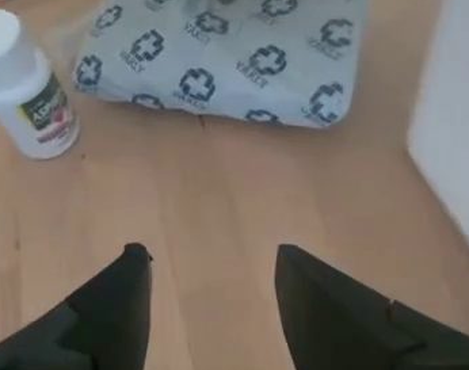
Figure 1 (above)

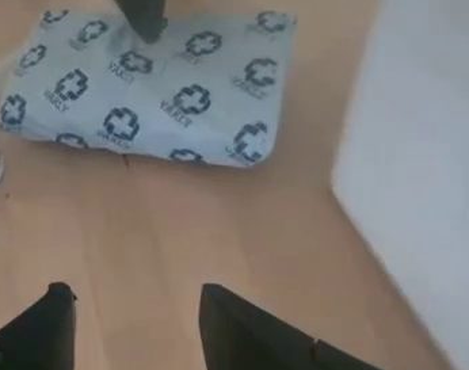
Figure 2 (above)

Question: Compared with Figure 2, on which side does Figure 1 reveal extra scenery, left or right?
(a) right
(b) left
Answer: b

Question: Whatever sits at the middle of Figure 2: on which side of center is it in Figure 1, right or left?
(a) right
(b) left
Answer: a

